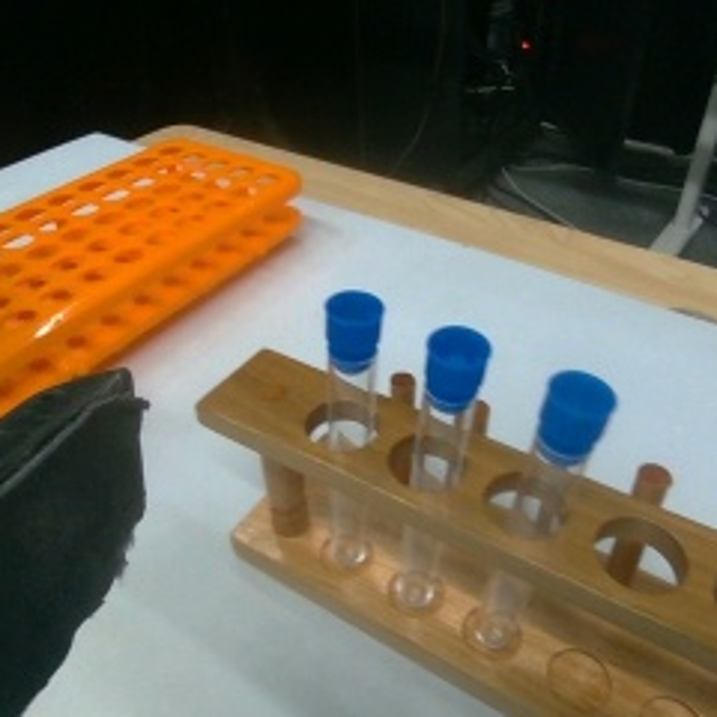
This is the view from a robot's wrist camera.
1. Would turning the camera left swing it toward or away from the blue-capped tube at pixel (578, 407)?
Away from.
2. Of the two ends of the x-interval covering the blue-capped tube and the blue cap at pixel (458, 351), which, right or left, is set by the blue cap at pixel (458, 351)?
Left.
